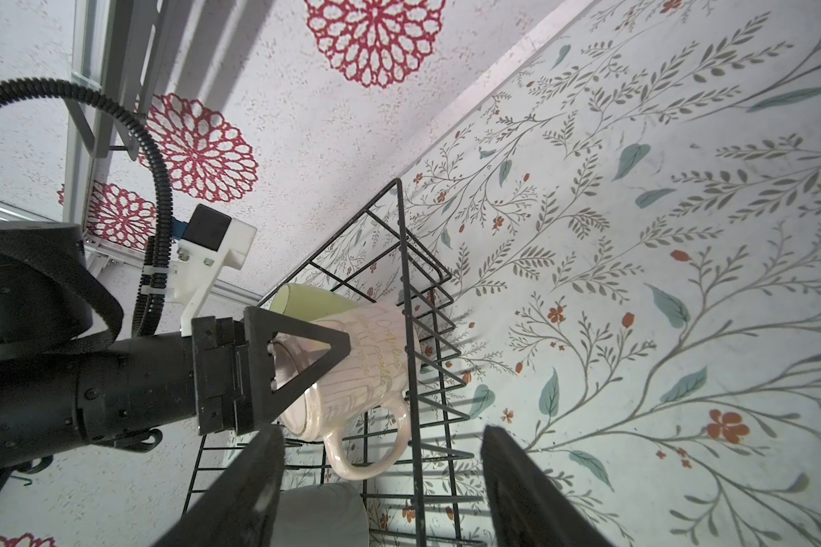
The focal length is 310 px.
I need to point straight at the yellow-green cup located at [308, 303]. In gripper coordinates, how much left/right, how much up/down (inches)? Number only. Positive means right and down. [-3.6, 4.3]
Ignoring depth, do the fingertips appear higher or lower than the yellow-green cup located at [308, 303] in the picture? lower
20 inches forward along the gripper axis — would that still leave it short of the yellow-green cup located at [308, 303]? no
